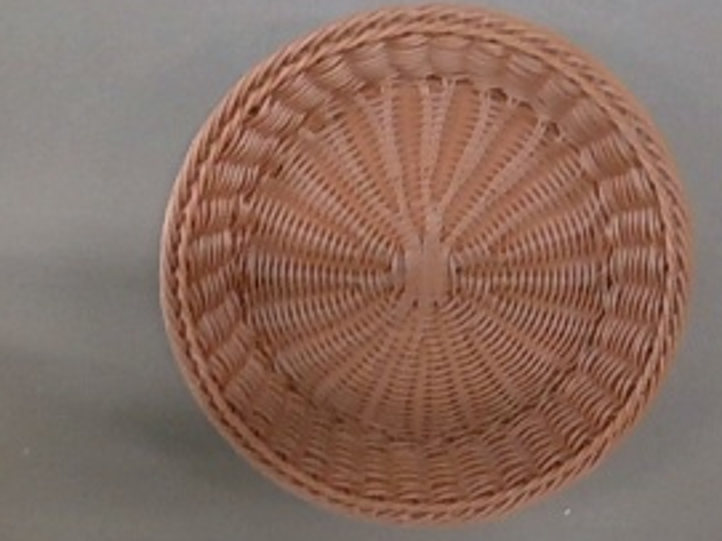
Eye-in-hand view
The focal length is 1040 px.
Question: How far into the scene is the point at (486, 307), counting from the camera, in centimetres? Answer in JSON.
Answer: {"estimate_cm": 61.2}

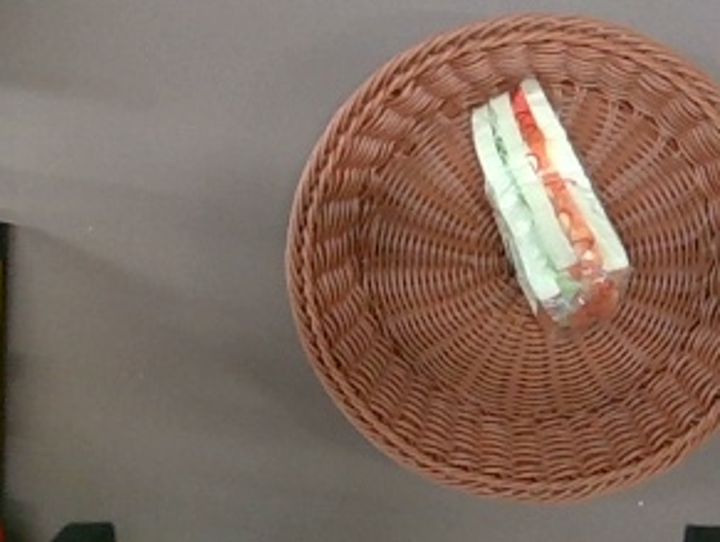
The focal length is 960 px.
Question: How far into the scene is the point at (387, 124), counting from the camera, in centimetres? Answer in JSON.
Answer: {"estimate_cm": 56.5}

